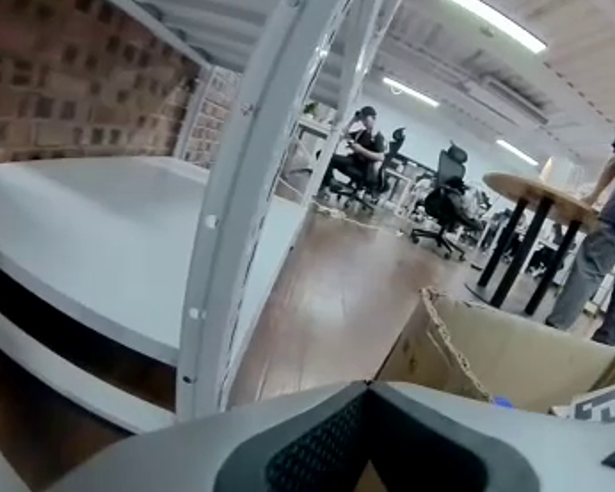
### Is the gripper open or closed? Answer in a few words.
It looks closed.

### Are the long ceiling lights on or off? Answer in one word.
On

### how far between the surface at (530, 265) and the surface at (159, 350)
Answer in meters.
5.331 metres

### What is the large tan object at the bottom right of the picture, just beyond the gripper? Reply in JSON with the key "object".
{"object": "cardboard box"}

